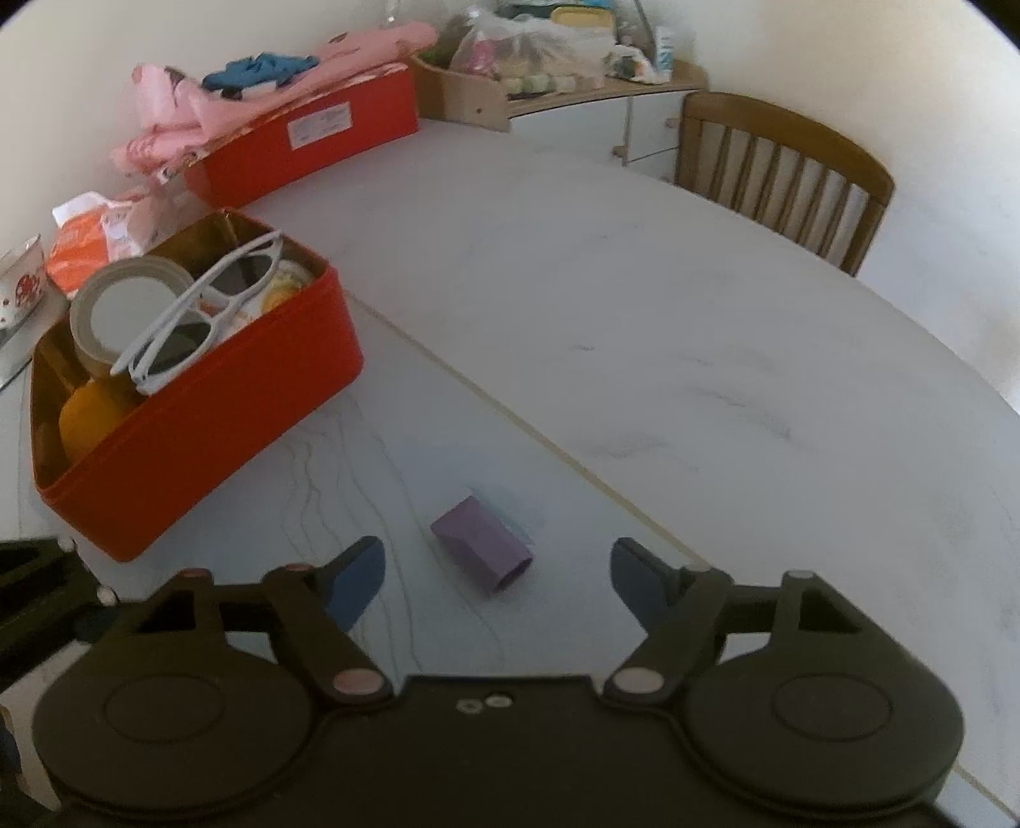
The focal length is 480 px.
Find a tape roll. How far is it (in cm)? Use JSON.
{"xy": [130, 306], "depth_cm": 18.4}
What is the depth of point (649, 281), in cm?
28.9
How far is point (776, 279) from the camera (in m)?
0.292
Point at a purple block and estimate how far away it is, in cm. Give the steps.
Pixel: (482, 551)
Edges: (459, 567), (503, 523)
Span in pixels = √((503 - 459)² + (567 - 523)²) = 62 px
True span ≈ 2.4 cm
Distance = focal length × true span / span in pixels = 480 × 2.4 / 62 = 18.6 cm
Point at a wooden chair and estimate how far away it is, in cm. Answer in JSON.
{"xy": [784, 178], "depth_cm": 71.7}
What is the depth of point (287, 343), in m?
0.198
